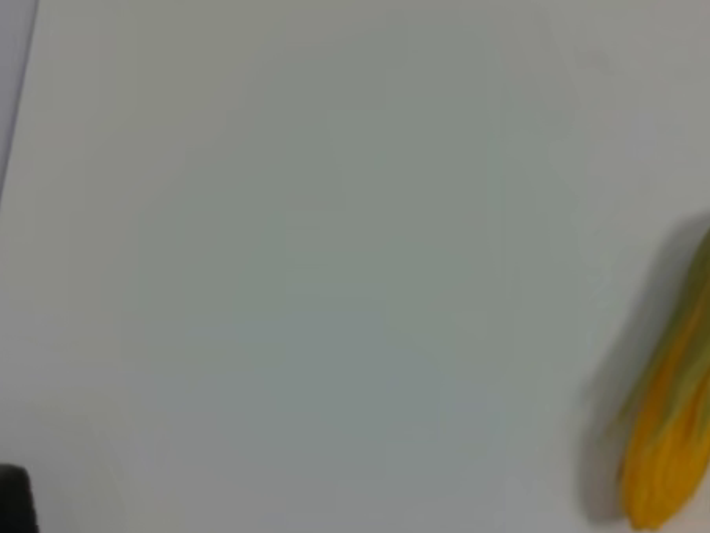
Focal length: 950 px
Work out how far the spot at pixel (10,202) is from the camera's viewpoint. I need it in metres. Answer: 0.596 metres
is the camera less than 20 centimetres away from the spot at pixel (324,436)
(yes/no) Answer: no
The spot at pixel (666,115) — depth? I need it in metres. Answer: 0.569 metres
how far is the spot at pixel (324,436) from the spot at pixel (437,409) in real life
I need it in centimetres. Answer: 6.3 centimetres
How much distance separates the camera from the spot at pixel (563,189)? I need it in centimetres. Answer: 55.7 centimetres
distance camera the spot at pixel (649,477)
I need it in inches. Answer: 17.9 inches
